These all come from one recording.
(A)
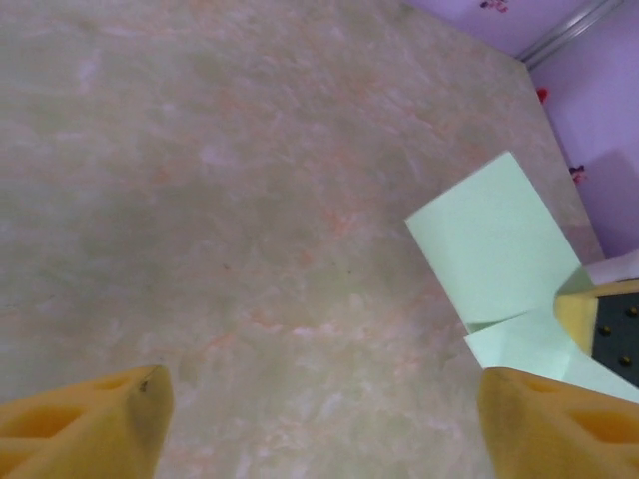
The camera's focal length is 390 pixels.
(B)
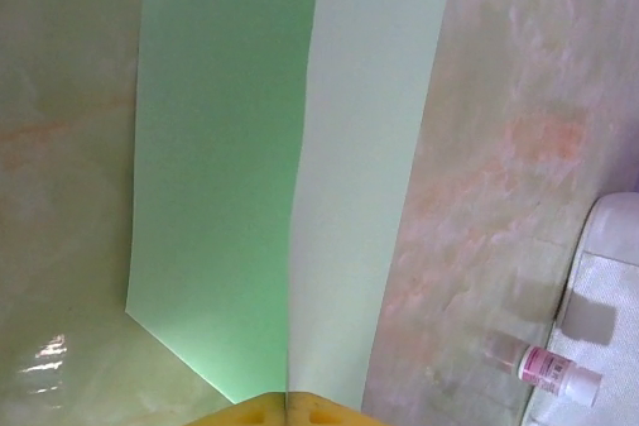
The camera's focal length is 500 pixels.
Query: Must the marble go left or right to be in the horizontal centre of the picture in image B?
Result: left
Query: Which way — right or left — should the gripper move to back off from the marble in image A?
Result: right
